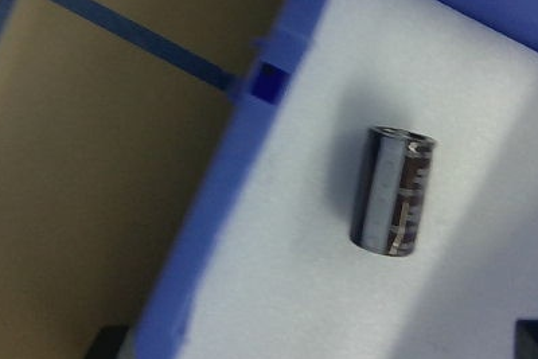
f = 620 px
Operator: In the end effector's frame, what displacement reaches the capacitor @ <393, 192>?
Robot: Right: 43 mm / up: 6 mm / forward: 131 mm
